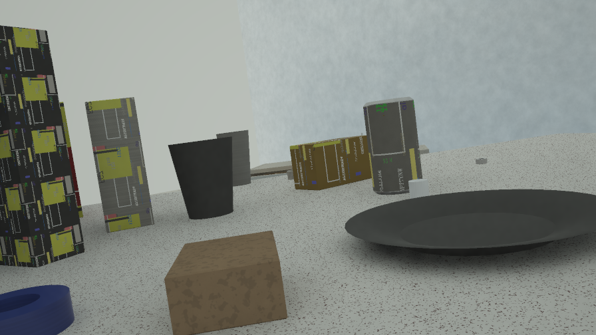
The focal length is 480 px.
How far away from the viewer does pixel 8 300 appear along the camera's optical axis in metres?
0.305

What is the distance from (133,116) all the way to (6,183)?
0.608 ft

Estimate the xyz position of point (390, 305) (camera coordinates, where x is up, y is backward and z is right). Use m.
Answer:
(-0.075, -0.259, 0.050)

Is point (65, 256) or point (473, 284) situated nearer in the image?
point (473, 284)

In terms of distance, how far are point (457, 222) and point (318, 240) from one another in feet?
0.393

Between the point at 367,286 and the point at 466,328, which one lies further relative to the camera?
the point at 367,286

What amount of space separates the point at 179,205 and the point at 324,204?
292 mm

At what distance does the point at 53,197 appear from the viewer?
0.488m

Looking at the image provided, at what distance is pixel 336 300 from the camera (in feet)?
0.911

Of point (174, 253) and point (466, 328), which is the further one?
point (174, 253)

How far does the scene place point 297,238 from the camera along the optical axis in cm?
44.4

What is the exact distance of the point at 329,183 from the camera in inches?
30.02

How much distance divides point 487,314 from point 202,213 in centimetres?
44.8

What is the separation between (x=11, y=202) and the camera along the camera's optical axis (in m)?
0.475

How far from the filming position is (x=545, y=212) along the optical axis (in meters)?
0.391

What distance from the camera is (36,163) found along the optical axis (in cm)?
47.6

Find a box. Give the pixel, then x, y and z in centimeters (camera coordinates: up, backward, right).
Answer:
(120, 163), at (0.5, -62.0, -23.0)

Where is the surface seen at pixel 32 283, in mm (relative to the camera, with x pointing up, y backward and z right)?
(-99, -410, -227)

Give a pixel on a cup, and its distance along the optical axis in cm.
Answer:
(239, 157), 97.3 cm
